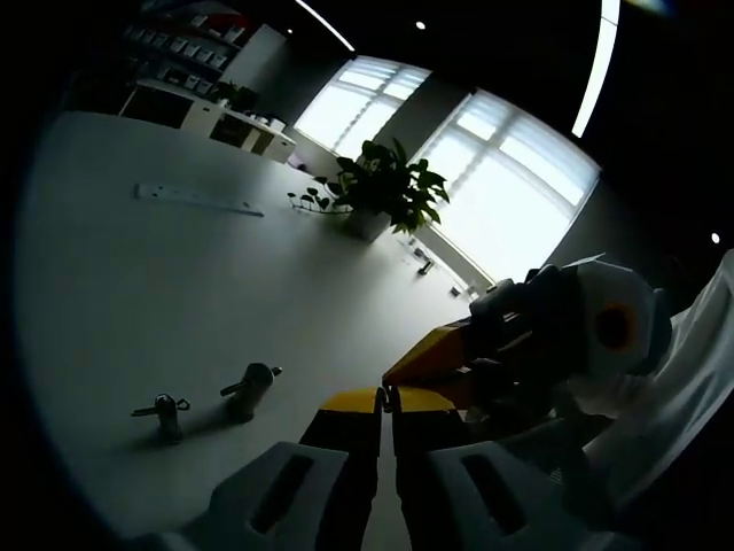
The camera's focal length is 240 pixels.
point 403,92 z-depth:
2.61 m.
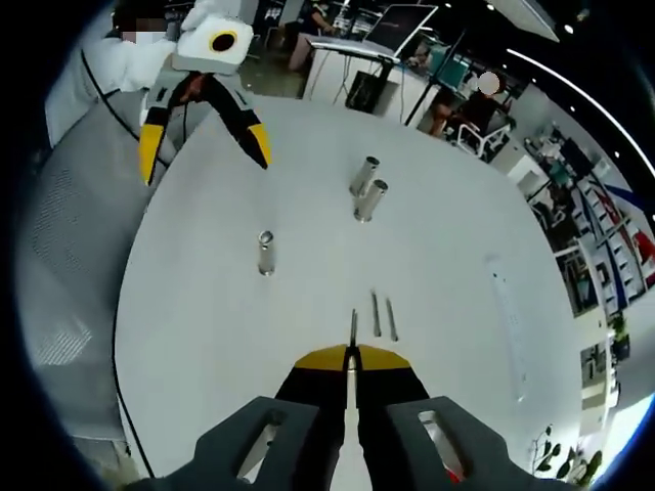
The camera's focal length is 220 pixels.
point 428,141 z-depth:
0.55 m.
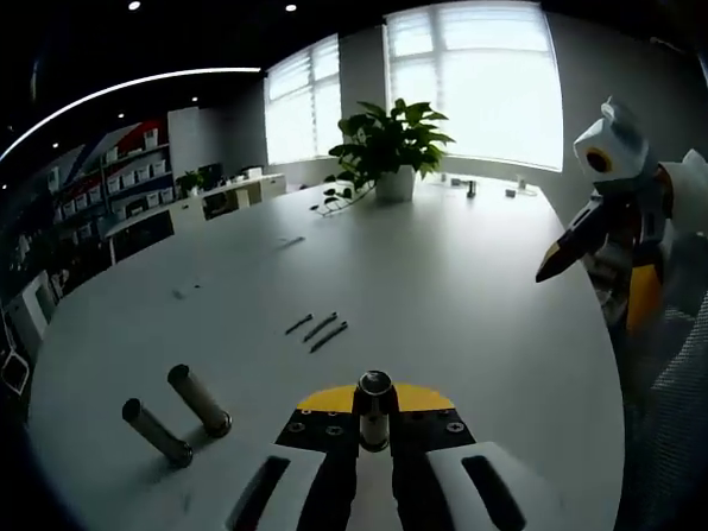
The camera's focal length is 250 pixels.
point 160,334 z-depth:
0.26 m.
